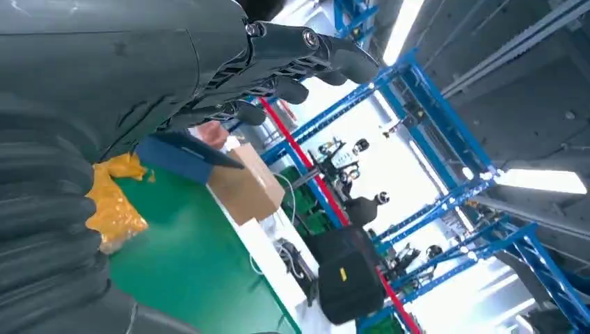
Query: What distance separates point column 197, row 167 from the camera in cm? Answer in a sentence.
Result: Its depth is about 77.5 centimeters.
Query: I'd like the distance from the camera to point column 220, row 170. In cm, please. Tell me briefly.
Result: Roughly 82.8 centimeters.
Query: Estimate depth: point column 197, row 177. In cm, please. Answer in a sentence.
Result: The depth is 78.9 centimeters.
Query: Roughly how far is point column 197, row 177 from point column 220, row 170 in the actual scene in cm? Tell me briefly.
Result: Estimated: 6.5 centimeters.
